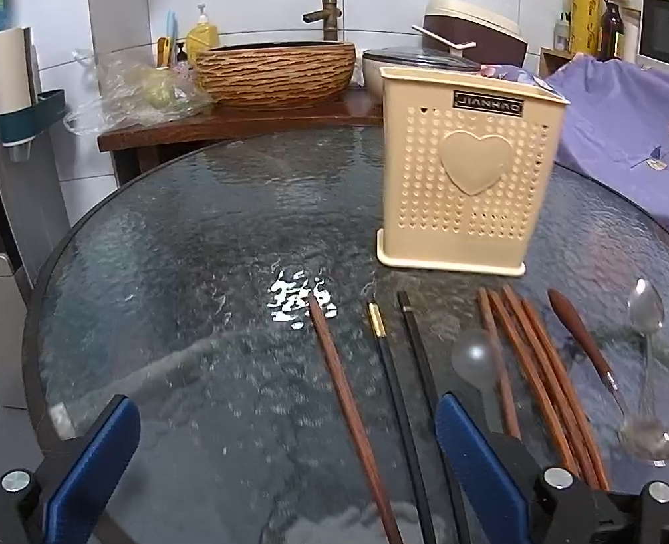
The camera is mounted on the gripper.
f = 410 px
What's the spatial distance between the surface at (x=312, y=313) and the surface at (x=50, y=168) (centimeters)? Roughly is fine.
88 centimetres.
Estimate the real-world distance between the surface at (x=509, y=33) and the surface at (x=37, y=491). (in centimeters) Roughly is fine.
123 centimetres.
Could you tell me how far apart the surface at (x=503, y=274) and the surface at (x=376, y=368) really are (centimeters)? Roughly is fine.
16 centimetres.
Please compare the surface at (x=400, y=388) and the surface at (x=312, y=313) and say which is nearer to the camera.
The surface at (x=400, y=388).
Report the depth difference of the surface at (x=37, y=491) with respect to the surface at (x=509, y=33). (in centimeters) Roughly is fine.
-85 centimetres.
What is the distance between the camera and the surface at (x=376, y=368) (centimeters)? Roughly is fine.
25 centimetres.
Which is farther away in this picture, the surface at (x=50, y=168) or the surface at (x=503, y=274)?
The surface at (x=50, y=168).
